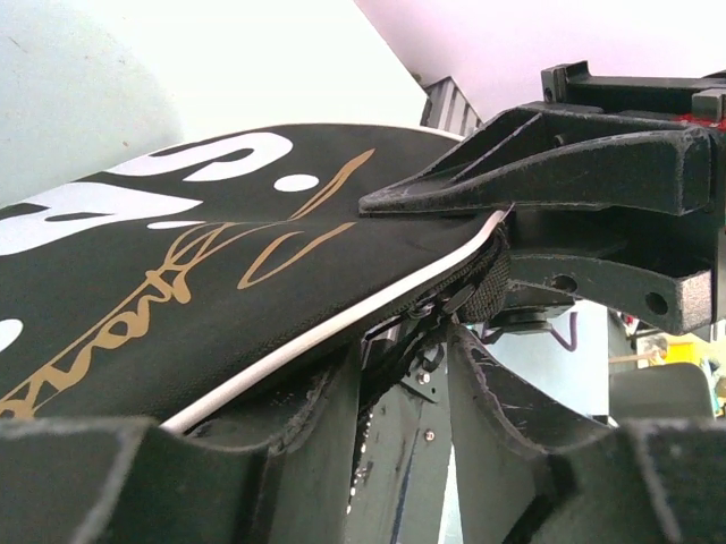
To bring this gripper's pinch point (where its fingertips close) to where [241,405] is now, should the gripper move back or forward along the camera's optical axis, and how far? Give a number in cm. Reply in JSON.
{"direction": "back", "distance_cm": 5.4}

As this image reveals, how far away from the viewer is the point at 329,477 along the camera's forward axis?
8.3 cm

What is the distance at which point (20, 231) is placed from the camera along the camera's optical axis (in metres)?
0.22

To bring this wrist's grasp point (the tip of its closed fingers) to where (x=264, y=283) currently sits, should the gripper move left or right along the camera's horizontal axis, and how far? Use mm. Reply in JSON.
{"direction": "left", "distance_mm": 38}

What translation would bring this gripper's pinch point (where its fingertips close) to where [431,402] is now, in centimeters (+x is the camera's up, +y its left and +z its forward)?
(-10.7, -5.4, 31.3)

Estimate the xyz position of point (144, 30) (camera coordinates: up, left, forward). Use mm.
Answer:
(158, 141, 330)

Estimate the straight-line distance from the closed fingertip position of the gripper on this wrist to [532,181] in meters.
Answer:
0.06

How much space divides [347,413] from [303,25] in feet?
1.40

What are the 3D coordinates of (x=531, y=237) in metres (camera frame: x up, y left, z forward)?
(0.013, -0.061, 0.172)

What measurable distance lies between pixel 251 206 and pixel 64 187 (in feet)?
0.39

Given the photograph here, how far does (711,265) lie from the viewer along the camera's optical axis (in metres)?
0.13

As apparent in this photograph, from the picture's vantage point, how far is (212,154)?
287 mm

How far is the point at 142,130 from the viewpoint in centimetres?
31.5

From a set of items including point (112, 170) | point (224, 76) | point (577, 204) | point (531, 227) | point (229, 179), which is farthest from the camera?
point (224, 76)

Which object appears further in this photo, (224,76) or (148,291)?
(224,76)

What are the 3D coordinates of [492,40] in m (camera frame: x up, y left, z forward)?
(0.284, -0.159, 0.582)

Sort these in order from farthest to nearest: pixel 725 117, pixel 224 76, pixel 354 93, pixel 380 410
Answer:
1. pixel 354 93
2. pixel 380 410
3. pixel 224 76
4. pixel 725 117

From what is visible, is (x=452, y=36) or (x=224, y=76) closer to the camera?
(x=224, y=76)

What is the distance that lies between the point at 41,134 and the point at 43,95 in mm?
23

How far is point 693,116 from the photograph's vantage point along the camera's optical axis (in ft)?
0.42

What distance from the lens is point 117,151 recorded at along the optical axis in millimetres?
301

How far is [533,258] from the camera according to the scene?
167mm

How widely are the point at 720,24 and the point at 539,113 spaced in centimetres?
50.1

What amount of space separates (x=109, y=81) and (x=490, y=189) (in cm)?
25.7

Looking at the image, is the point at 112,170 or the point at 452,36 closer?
the point at 112,170

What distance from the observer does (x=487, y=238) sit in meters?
0.15
